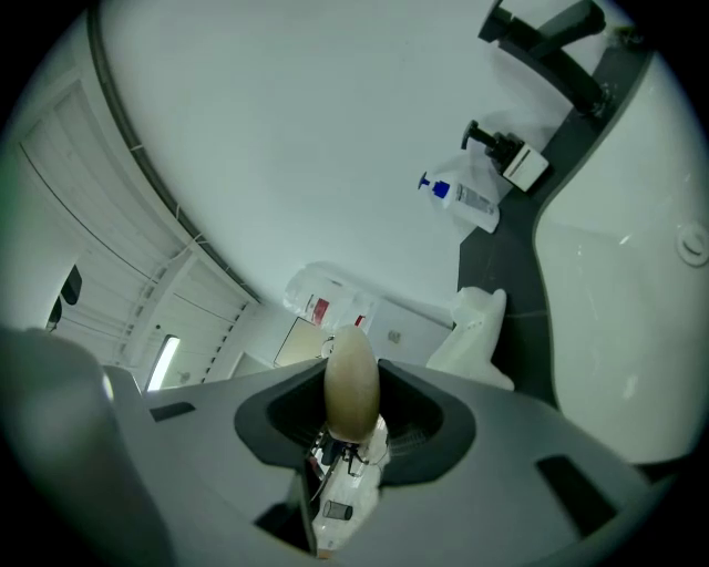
Prompt: From where this photo was taken, how far away is pixel (211, 337)?
Response: 2312 mm.

Prompt: Where along the depth axis is pixel (370, 197), counting from the camera?
Response: 404 mm.

Prompt: How far from pixel (291, 320) is pixel (243, 167)?
Response: 2920 mm.

Prompt: What's the camera's distance to pixel (243, 167)?
Response: 452 mm.

Prompt: depth of pixel (383, 256)
Response: 579 mm.

Prompt: Pixel (332, 232) — depth?
Response: 581 mm.

Prompt: Given 6000 mm, is pixel (291, 320) nearer the camera than that?
Response: Yes.

Prompt: What is the distance between the camera and pixel (285, 210)?
Response: 579 mm.

